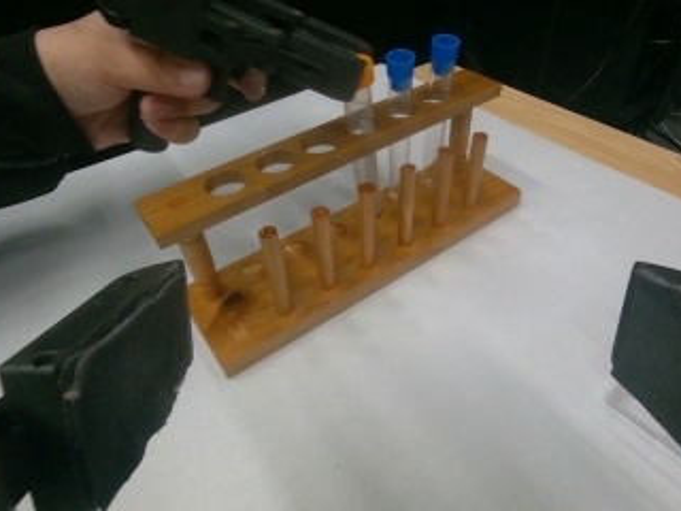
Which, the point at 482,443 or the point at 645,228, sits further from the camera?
the point at 645,228

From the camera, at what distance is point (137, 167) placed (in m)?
0.427

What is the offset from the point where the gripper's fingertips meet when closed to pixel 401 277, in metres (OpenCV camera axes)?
(0.027, 0.008, 0.189)

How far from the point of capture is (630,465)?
20.5 centimetres

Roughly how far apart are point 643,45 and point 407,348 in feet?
4.932

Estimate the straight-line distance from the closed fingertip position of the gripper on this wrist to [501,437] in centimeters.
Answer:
15.0

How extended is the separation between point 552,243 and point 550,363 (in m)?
0.099

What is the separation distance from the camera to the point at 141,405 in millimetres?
72

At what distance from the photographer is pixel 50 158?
0.285 m

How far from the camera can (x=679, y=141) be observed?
1.509 metres

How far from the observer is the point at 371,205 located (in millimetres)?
254

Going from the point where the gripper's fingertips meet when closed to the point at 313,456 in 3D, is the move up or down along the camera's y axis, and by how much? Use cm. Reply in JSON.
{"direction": "down", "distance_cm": 9.0}

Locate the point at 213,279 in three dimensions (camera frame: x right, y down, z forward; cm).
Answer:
(-7.3, 1.4, 27.0)

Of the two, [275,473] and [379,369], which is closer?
[275,473]

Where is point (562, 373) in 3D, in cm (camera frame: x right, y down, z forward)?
(11.8, 6.3, 24.2)

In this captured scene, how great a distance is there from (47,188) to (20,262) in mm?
74

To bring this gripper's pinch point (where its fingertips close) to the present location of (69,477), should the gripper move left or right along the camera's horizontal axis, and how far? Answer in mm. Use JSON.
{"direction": "left", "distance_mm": 47}

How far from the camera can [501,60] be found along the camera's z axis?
1.459 metres

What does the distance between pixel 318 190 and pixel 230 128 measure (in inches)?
5.79

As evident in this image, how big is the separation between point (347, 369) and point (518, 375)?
0.299ft

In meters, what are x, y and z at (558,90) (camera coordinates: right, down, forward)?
(0.679, -0.514, 1.412)

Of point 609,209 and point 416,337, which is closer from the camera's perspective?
point 416,337

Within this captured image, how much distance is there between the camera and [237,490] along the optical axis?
213 millimetres

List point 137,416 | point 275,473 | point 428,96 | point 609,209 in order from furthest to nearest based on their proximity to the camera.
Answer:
point 609,209
point 428,96
point 275,473
point 137,416

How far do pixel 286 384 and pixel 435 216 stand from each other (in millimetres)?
144

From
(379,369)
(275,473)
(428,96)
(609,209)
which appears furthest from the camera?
(609,209)

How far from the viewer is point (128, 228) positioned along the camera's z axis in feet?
1.183
